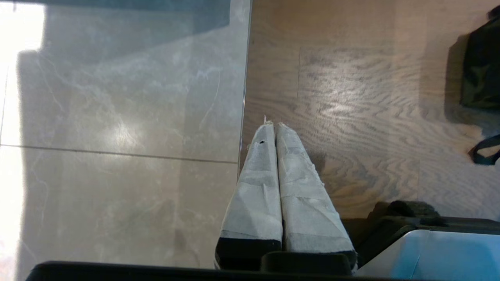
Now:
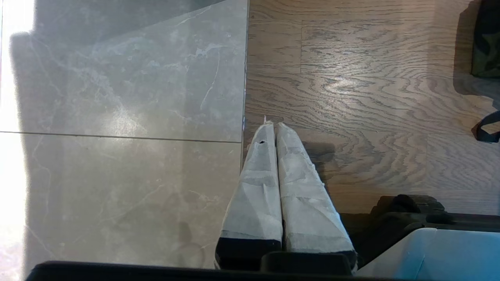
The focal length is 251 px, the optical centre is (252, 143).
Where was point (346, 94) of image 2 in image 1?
[341, 119]
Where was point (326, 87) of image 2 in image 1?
[322, 112]
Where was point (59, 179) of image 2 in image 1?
[57, 193]
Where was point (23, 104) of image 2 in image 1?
[25, 119]
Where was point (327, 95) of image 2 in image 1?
[323, 119]
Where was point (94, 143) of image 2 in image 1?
[93, 158]
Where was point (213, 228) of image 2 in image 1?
[207, 246]
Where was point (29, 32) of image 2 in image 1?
[36, 50]
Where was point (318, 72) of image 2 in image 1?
[314, 97]
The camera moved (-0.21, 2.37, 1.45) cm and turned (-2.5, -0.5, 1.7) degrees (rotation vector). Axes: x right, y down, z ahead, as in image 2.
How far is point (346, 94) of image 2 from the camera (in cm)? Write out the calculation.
In image 1: (341, 119)
Lens distortion: small
With the camera's turn undone = (341, 119) rotated by (2.5, 0.5, -1.7) degrees = (343, 105)
Disparity in y = 105 - 94 = 11 px
Pixels from centre = 105 - 143 = -38 px
Depth = (focal length * move down - pixels from centre * move ahead) / disparity = (251 * 2.37 - (-38) * 1.45) / 11 = (594.87 - (-55.1)) / 11 = 649.97 / 11 = 59.1 cm
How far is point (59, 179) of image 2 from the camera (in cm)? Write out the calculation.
In image 1: (57, 193)
Lens distortion: small
With the camera's turn undone = (57, 193) rotated by (2.5, 0.5, -1.7) degrees = (63, 187)
Disparity in y = 187 - 179 = 8 px, too small to triangulate
Estimated depth ≈ 61.8 cm
